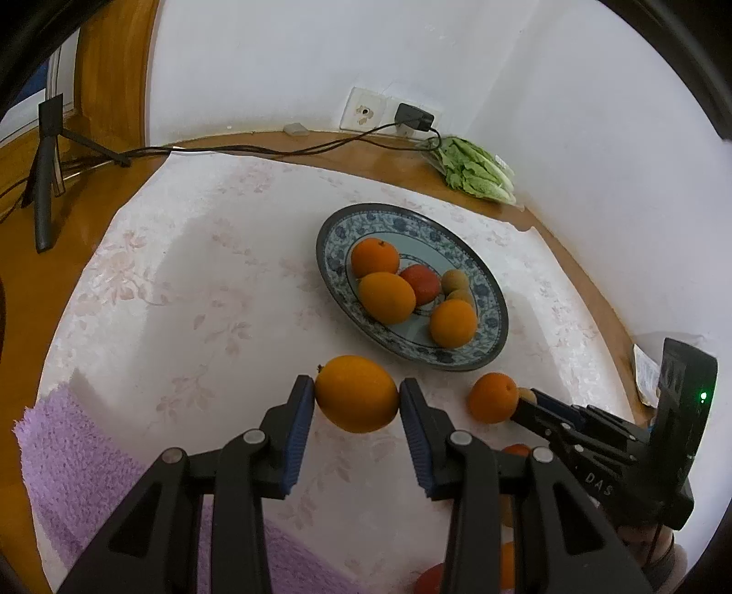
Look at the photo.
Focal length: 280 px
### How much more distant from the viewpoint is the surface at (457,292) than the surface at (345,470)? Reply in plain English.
The difference in camera distance, the surface at (457,292) minus the surface at (345,470), is 76 mm.

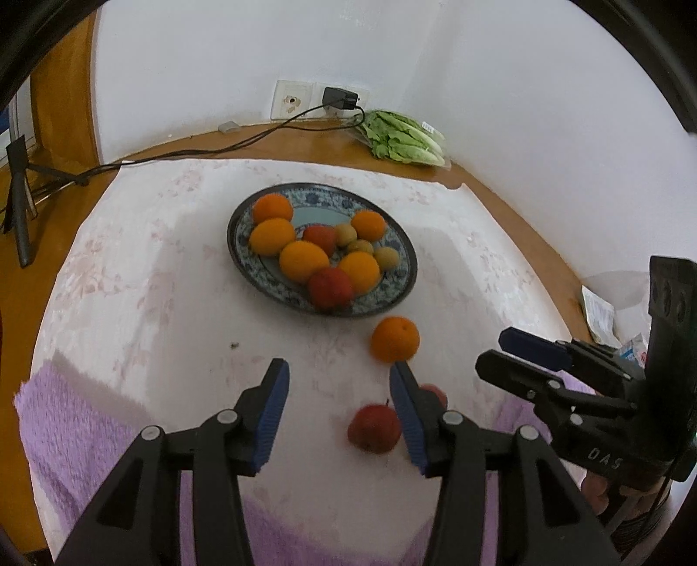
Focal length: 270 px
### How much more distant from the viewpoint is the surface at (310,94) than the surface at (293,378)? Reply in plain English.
The difference in camera distance, the surface at (310,94) minus the surface at (293,378), is 266 mm.

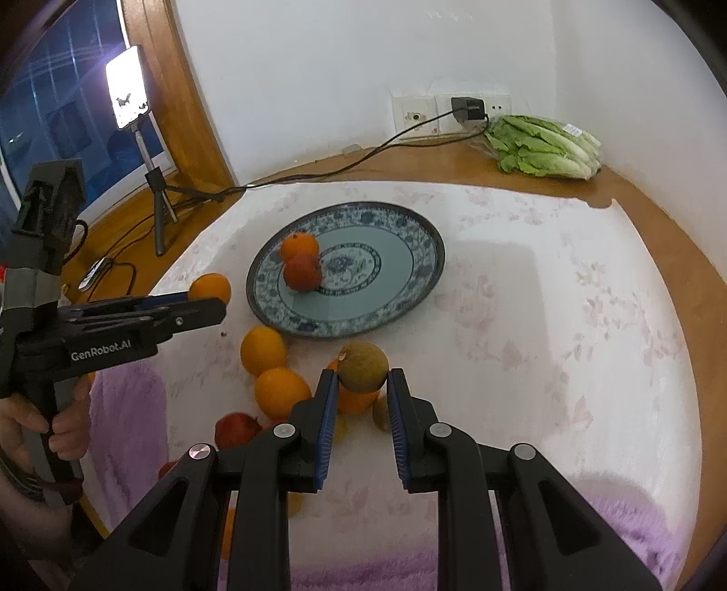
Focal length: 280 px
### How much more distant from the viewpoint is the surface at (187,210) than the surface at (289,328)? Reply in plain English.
The difference in camera distance, the surface at (187,210) minus the surface at (289,328), is 270 mm.

